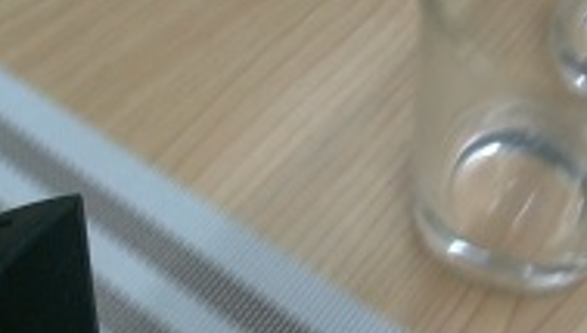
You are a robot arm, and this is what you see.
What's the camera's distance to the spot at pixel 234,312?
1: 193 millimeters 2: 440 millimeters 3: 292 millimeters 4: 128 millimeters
1
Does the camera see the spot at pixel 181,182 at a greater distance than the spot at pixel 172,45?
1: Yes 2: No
2
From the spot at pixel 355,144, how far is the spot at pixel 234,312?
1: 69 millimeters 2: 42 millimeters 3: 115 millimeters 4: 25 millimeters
1
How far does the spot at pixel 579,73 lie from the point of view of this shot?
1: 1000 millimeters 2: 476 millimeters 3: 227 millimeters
3
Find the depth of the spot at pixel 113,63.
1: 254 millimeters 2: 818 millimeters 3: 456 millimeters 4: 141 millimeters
1
